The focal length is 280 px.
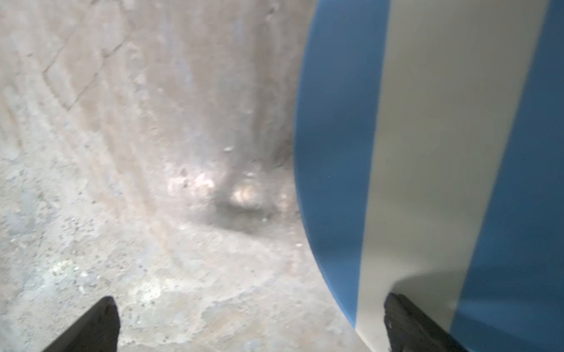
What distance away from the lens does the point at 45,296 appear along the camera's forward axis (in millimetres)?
174

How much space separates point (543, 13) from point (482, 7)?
0.46 inches

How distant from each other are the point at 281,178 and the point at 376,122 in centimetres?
3.6

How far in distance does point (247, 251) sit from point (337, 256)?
3.7 centimetres

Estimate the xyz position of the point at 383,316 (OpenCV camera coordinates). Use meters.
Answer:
(0.033, 0.044, 0.105)

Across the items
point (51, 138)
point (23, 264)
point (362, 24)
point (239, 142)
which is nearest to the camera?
point (362, 24)

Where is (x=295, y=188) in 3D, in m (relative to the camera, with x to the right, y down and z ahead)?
(0.004, 0.004, 0.098)

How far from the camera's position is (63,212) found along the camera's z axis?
0.140 metres

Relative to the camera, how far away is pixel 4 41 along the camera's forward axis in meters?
0.110

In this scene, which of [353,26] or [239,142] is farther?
[239,142]

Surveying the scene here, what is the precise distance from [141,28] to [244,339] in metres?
0.132

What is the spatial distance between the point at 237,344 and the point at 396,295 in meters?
0.080

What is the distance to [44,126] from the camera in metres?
0.122

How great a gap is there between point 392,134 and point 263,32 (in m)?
0.047

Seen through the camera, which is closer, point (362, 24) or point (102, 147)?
point (362, 24)

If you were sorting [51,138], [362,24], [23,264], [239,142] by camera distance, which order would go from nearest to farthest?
[362,24] < [239,142] < [51,138] < [23,264]

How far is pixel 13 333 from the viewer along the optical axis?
206 millimetres

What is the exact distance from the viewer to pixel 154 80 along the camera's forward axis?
99 mm

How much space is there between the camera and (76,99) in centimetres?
11.2

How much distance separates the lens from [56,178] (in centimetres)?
13.3

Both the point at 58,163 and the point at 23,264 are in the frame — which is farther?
the point at 23,264

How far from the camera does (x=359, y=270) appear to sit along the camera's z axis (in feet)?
0.330

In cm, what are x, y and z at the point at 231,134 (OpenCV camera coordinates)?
(-1.8, -1.4, 10.0)
